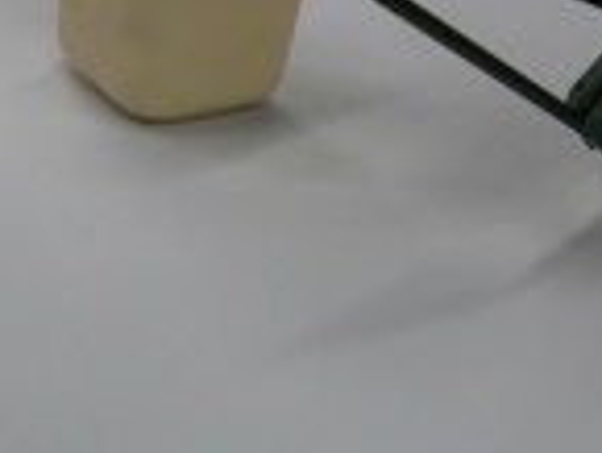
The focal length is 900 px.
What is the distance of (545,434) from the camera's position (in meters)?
0.268

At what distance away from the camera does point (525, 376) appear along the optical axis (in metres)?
0.289

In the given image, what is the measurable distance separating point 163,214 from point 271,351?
7.6 cm

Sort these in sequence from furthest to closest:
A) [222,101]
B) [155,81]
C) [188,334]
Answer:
[222,101] → [155,81] → [188,334]

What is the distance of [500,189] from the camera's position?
39.1cm

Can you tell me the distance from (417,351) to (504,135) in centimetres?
17.9

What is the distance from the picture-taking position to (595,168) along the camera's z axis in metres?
0.428

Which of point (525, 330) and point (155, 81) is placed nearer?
point (525, 330)

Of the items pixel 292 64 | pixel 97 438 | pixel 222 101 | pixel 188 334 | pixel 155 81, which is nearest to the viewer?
pixel 97 438

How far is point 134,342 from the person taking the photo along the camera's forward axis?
0.848ft

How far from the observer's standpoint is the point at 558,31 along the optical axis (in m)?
0.581

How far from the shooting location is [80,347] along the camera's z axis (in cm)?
25.2

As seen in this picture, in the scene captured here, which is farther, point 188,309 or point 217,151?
point 217,151

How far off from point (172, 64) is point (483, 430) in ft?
0.603

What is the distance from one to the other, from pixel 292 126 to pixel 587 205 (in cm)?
12.7

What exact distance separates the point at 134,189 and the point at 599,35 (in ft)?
1.216

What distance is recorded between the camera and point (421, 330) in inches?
11.65

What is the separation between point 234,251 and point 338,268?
0.036 meters

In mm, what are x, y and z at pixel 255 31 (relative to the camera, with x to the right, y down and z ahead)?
(-20, -78, 372)

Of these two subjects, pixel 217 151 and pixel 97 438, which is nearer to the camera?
pixel 97 438

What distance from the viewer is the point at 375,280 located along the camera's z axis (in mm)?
314

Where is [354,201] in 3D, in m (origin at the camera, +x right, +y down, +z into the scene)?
(0.019, -0.009, 0.356)

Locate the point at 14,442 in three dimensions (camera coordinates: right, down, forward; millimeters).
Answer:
(-72, 54, 217)
